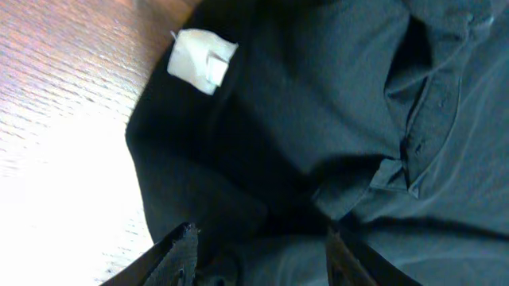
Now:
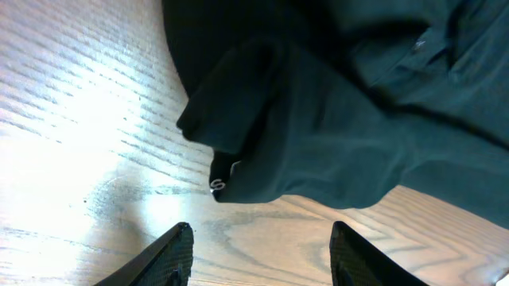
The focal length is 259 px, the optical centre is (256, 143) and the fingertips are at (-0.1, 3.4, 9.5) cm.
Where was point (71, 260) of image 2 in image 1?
out of view
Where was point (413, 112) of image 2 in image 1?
[379, 226]
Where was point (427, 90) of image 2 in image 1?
[391, 206]
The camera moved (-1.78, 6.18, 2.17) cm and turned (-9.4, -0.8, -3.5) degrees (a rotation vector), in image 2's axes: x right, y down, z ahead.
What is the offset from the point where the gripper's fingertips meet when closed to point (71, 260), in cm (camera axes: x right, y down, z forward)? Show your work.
In image 1: out of view, so can't triangulate
Depth by eye ≈ 18.7 cm
Right of the camera ≈ -13.6 cm
Down from the camera ≈ 8.5 cm
Offset = (right, down, depth) - fingertips = (-13.6, 8.5, 18.7) - (-0.1, 3.4, 9.5) = (-13.5, 5.1, 9.2) cm
Would the fingertips close on that exact spot? no
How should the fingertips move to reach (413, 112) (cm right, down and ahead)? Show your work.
In image 1: (379, 226)
Lens distortion: small
With the camera's turn undone = (379, 226) rotated by (9.4, 0.8, 3.5) degrees = (375, 189)
Disparity in y = 189 - 112 = 77 px
Pixels from centre = 189 - 143 = 46 px
Depth = (focal length · move down - pixels from centre · move ahead) / disparity = (259 · 6.18 - 46 · 2.17) / 77 = (1600.62 - 99.82) / 77 = 1500.8 / 77 = 19.5 cm
Right of the camera = (x - centre x) · depth / focal length = (413 - 256) · 19.5 / 259 = 11.8 cm
Down from the camera = (y - centre y) · depth / focal length = (112 - 143) · 19.5 / 259 = -2.3 cm
Offset = (right, down, depth) - fingertips = (11.8, -2.3, 19.5) - (-0.1, 3.4, 9.5) = (11.9, -5.7, 10.0) cm
Would the fingertips close on that exact spot? no
